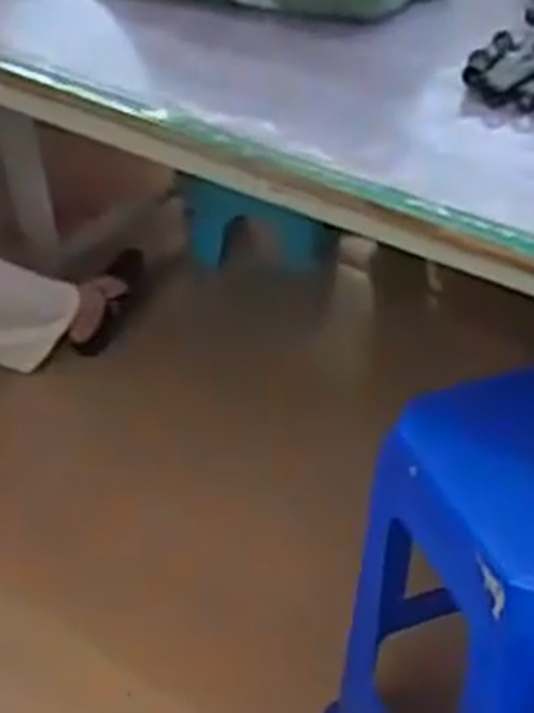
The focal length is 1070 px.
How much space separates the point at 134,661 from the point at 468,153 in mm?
1585

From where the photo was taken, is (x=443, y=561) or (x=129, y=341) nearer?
(x=443, y=561)

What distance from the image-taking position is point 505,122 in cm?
109.5

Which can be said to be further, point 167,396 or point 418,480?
point 167,396

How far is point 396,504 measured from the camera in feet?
3.370

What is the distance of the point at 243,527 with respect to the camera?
2469 millimetres

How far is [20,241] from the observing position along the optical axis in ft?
6.547

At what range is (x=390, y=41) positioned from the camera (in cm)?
123.5

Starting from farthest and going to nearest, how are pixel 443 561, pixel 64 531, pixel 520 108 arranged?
pixel 64 531 > pixel 520 108 > pixel 443 561

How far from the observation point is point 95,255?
6.786ft

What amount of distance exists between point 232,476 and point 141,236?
589mm

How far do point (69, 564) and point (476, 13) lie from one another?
4.662 ft

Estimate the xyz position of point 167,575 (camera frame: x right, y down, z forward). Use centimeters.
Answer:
(-22.4, 49.1, 238.7)

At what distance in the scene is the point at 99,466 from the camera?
7.403 ft

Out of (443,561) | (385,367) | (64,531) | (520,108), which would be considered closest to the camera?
(443,561)

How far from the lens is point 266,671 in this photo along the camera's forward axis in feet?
8.188

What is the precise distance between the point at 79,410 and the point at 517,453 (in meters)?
1.361

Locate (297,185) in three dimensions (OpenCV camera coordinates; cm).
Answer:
(3.1, -15.9, 106.2)

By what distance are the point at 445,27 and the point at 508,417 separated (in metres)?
0.471

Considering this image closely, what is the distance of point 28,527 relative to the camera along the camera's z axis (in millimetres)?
2150

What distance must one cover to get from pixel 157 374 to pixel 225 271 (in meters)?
0.259

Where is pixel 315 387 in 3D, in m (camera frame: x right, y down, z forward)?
(0.110, 0.073, 2.457)
